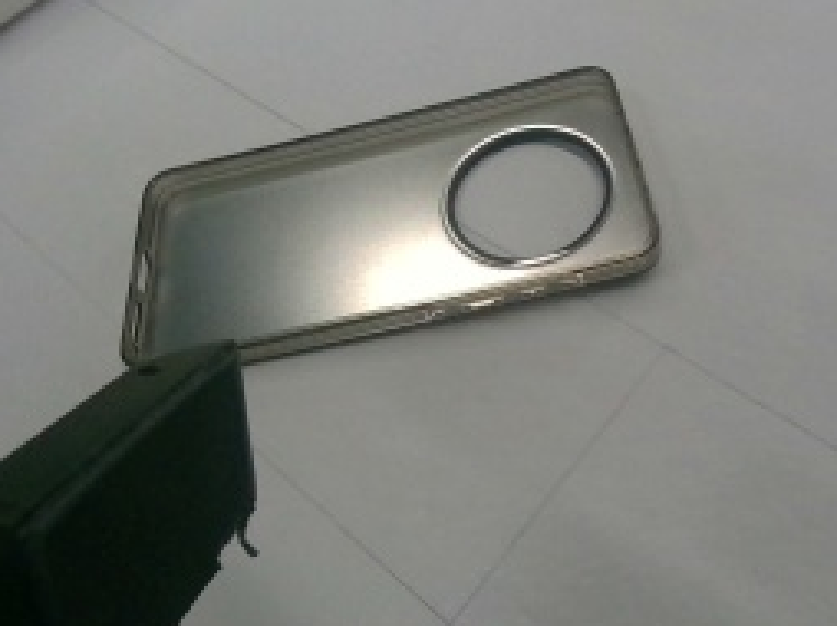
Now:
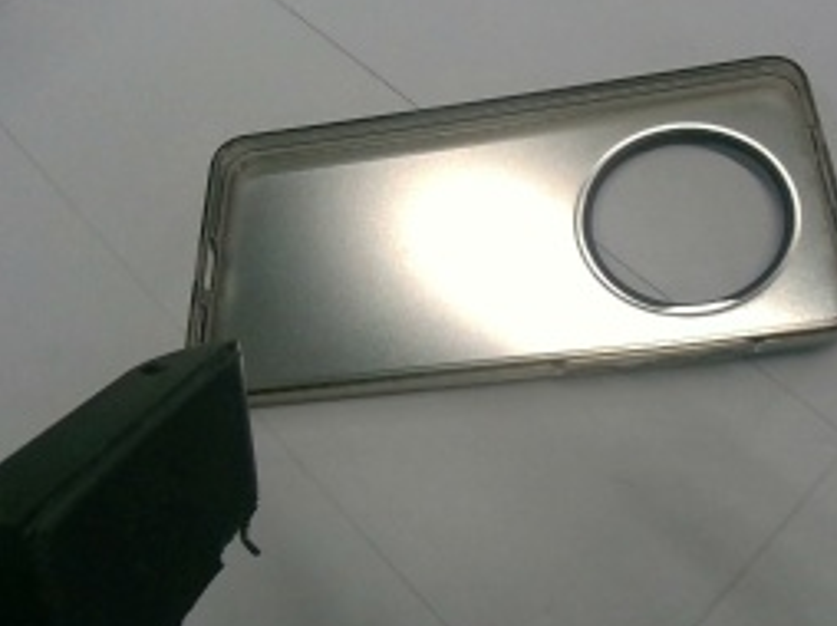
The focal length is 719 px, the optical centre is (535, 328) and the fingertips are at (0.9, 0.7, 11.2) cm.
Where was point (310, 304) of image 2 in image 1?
[227, 293]
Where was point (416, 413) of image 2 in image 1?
[313, 363]
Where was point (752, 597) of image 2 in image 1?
[591, 475]
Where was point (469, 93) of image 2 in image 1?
[353, 120]
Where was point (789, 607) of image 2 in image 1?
[619, 479]
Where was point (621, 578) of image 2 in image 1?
[482, 472]
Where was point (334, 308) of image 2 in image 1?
[246, 292]
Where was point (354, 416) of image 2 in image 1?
[265, 374]
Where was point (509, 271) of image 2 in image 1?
[387, 249]
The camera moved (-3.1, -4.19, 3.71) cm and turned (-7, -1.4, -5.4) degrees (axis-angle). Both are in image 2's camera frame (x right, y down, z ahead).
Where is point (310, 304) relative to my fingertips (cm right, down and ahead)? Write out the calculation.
Match in image 1: (227, 293)
Lens distortion: small
Corrected for the turn = (227, 293) rotated by (7, 1.4, 5.4) degrees = (252, 177)
Shift in y = 177 - 304 = -127 px
Pixels from centre = 177 - 328 = -151 px
Depth = (focal length · move down - pixels from centre · move ahead) / shift = (719 · (-4.19) - (-151) · 3.71) / (-127) = (-3012.61 - (-560.21)) / (-127) = -2452.4 / (-127) = 19.3 cm
Right of the camera = (x - centre x) · depth / focal length = (310 - 535) · 19.3 / 719 = -6.0 cm
Down from the camera = (y - centre y) · depth / focal length = (304 - 328) · 19.3 / 719 = -0.6 cm
Offset = (right, down, depth) - fingertips = (-6.0, -0.6, 19.3) - (0.9, 0.7, 11.2) = (-6.9, -1.3, 8.1) cm
Between the fingers? no
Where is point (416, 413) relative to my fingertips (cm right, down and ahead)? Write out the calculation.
Match in image 1: (313, 363)
Lens distortion: small
Corrected for the turn = (313, 363) rotated by (7, 1.4, 5.4) degrees = (333, 255)
Shift in y = 255 - 413 = -158 px
Pixels from centre = 255 - 328 = -73 px
Depth = (focal length · move down - pixels from centre · move ahead) / shift = (719 · (-4.19) - (-73) · 3.71) / (-158) = (-3012.61 - (-270.83)) / (-158) = -2741.78 / (-158) = 17.4 cm
Right of the camera = (x - centre x) · depth / focal length = (416 - 535) · 17.4 / 719 = -2.9 cm
Down from the camera = (y - centre y) · depth / focal length = (413 - 328) · 17.4 / 719 = 2.1 cm
Offset = (right, down, depth) - fingertips = (-2.9, 2.1, 17.4) - (0.9, 0.7, 11.2) = (-3.8, 1.4, 6.2) cm
Between the fingers? no
